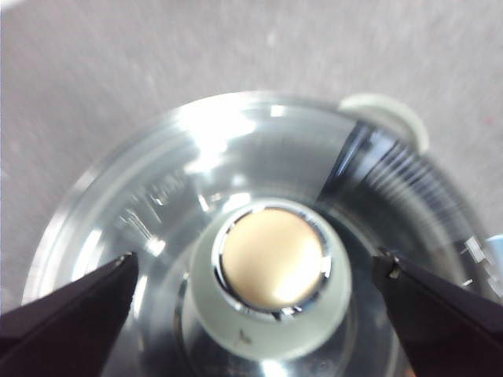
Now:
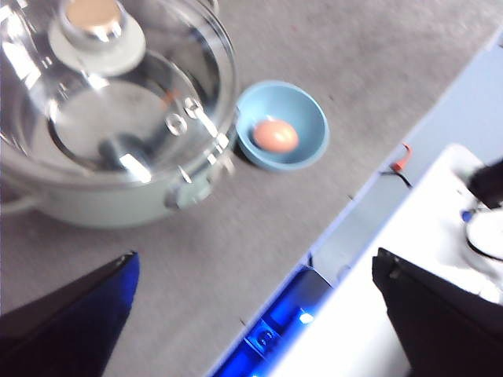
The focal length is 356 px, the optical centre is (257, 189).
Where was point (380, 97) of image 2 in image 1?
out of view
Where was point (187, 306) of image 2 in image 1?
out of view
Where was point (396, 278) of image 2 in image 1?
on the gripper
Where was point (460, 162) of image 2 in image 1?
out of view
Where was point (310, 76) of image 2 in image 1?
out of view
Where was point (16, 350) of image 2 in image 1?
on the gripper
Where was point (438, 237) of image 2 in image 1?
out of view
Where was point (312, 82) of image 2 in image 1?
out of view
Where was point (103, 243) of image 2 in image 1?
out of view
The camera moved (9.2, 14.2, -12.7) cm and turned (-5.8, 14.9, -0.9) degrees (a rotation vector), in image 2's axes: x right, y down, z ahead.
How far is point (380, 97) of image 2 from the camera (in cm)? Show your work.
Match in image 1: out of view, so can't triangulate
Depth by eye: about 55.7 cm
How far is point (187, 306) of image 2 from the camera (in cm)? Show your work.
Match in image 1: out of view, so can't triangulate
Depth by eye: about 38.9 cm
